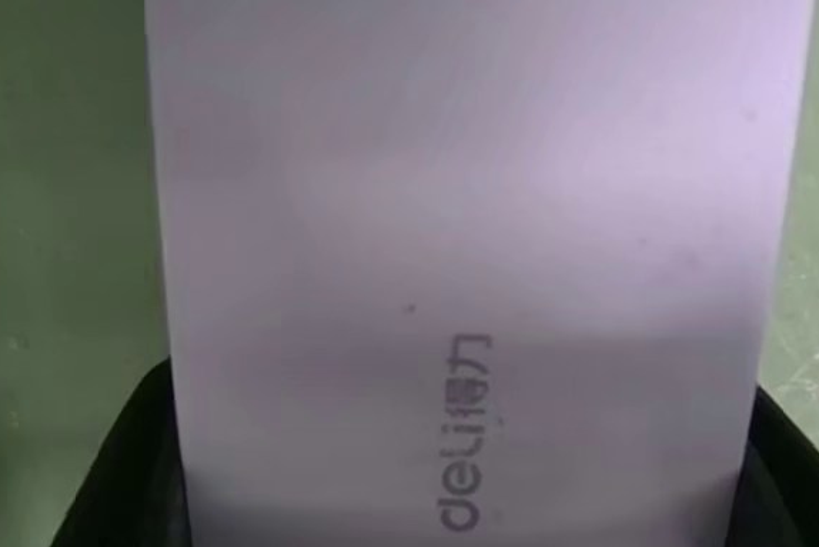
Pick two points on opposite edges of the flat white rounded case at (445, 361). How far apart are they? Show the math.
Actual size ~ 6.3 cm
Opposite edges: (173, 361), (758, 361)
Size in pixels = 758 - 173 = 585 px
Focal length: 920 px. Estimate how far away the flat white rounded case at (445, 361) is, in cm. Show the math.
Depth = focal length * actual size / size in pixels = 920 * 6.3 / 585 = 9.9 cm
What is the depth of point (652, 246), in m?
0.092
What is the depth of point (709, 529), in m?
0.106
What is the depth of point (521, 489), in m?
0.105
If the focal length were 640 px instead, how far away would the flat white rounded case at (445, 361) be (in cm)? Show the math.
Depth = focal length * actual size / size in pixels = 640 * 6.3 / 585 = 6.9 cm
